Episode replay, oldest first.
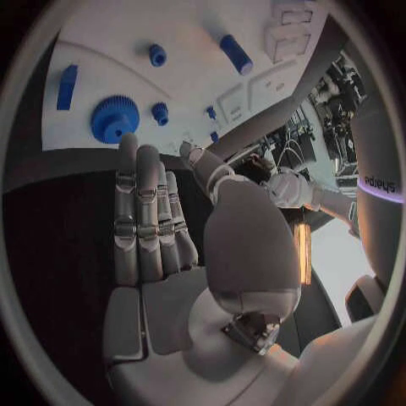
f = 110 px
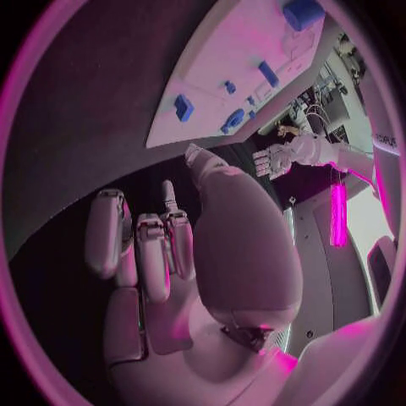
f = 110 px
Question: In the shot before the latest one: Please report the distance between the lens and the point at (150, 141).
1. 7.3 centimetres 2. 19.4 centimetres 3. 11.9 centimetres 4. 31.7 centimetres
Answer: 2.

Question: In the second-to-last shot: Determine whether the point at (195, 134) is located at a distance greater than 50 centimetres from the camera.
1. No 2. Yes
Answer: 1.

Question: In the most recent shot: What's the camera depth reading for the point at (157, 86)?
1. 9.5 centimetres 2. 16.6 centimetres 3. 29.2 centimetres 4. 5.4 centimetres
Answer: 1.

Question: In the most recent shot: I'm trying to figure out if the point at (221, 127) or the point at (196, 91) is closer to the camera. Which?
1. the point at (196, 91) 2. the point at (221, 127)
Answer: 1.

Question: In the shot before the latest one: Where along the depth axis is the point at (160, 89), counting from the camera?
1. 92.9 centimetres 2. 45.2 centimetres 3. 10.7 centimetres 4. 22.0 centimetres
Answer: 3.

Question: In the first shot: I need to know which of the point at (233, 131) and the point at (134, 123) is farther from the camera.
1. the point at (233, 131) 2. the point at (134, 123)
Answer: 1.

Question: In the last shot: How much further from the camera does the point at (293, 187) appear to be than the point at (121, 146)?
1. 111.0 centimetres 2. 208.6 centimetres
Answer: 2.

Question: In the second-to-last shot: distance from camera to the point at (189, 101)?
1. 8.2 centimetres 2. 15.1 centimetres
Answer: 2.

